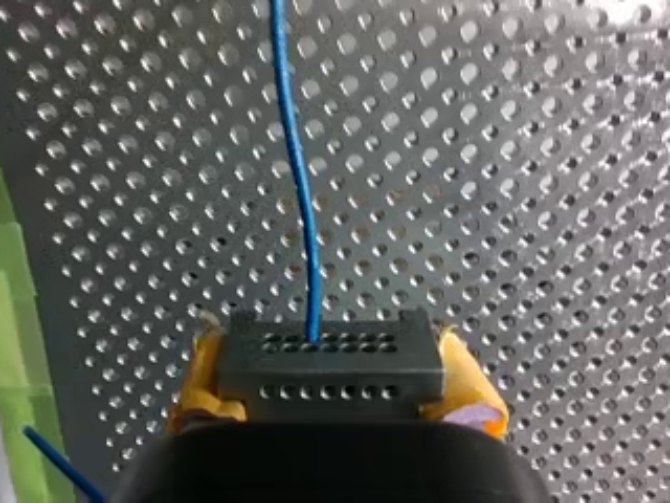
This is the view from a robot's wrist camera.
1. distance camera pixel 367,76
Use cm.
32.2 centimetres.
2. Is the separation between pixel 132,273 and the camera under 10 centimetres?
No.
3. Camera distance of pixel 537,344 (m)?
0.370 metres.
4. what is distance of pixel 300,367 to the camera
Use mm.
114 millimetres.
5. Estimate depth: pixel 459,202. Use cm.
34.2 centimetres.
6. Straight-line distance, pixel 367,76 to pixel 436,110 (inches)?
1.5 inches.
